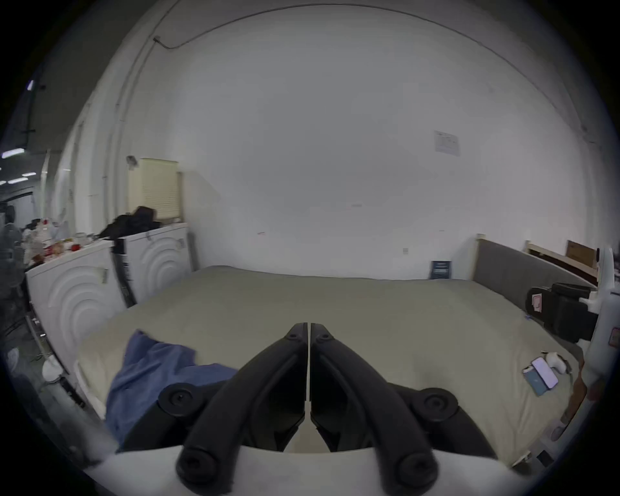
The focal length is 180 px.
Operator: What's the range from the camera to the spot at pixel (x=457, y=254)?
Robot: 1.055 meters, roughly.
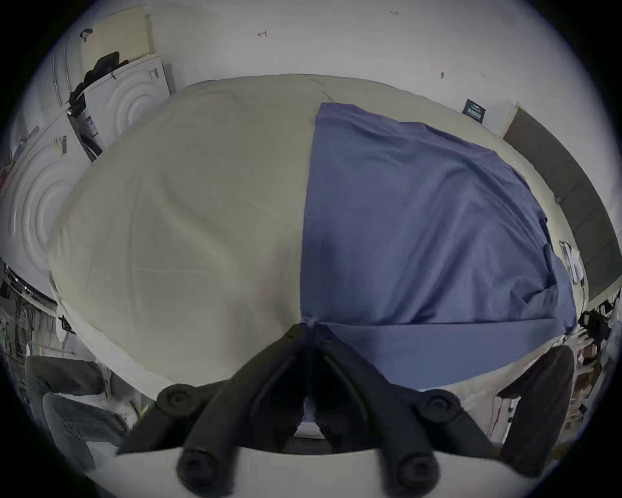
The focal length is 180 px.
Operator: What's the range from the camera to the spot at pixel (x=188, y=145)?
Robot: 0.236 meters, roughly.
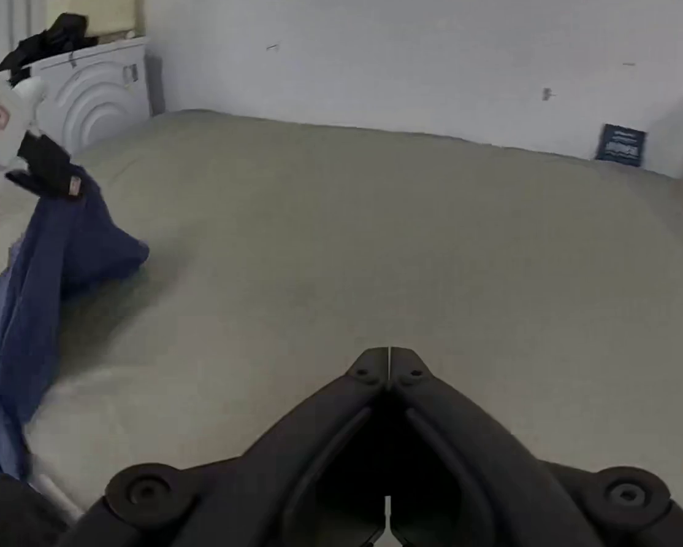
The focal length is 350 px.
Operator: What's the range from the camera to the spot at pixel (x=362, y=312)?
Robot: 0.426 meters, roughly.
